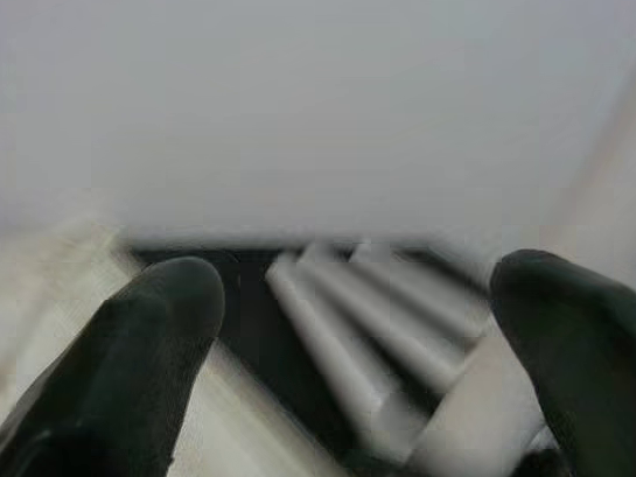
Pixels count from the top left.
Which is closer to where the photo was taken from, pixel (166,93) or pixel (204,331)?
Pixel (204,331).
For this image, is pixel (367,429) less than 0.3 m away from the camera? True or false?
False.
depth of pixel (145,275)
~0.086 m.
which is nearer, pixel (98,212) or pixel (325,265)
Pixel (98,212).
Distance between pixel (209,39) and pixel (166,93) please
~0.067 m.
